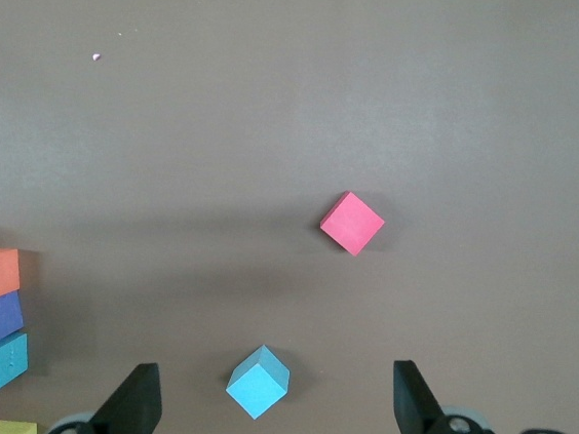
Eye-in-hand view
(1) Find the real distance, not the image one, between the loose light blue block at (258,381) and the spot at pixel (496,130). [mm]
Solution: 470 millimeters
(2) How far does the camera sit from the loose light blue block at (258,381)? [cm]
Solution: 53.5 centimeters
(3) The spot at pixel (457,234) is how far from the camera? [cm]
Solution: 54.9 centimeters
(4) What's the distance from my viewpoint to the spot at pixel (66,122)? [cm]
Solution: 57.5 centimeters
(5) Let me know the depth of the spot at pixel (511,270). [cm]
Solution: 54.8 centimeters
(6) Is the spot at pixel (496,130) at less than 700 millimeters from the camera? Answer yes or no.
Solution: Yes
